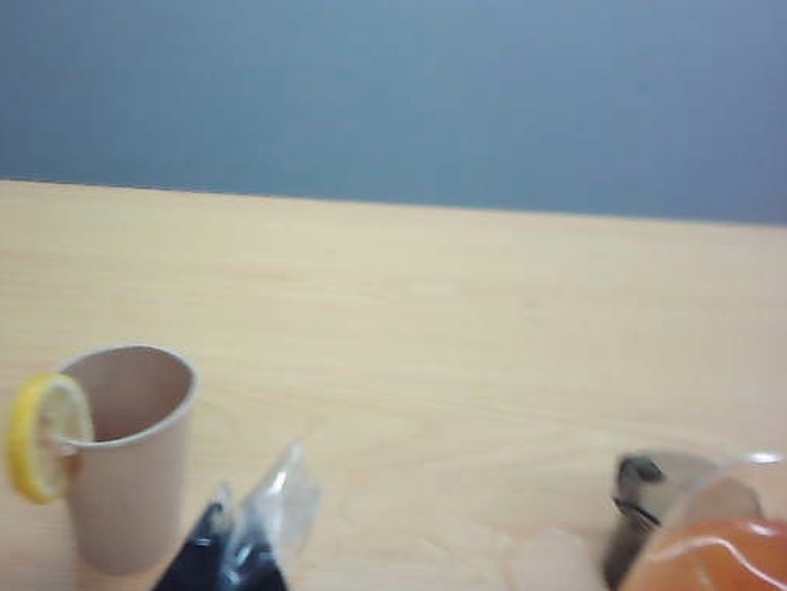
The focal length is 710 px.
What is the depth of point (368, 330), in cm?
55.9
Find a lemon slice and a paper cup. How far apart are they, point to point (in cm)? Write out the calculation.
Lemon slice: at (44, 436), depth: about 29.7 cm
Paper cup: at (134, 459), depth: about 31.7 cm
Gap across the image: about 3.6 cm
Depth gap = 31.7 - 29.7 = 2.0 cm
Total distance = sqrt(gap across the image^2 + depth gap^2) = sqrt(3.6^2 + 2.0^2) = 4.1 cm
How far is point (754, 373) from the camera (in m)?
0.52
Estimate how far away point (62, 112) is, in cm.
78.3
